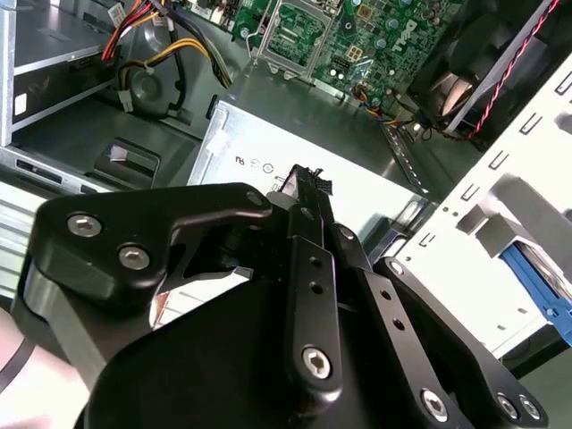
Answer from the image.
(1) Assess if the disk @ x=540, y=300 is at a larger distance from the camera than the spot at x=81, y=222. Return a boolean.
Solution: True
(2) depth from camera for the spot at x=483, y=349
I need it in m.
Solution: 0.093 m
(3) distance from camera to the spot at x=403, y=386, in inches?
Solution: 2.6 in
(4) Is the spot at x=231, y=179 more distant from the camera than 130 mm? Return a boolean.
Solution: True
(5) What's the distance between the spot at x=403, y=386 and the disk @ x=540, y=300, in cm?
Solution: 32.9 cm
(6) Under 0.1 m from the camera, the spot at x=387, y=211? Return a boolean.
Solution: False
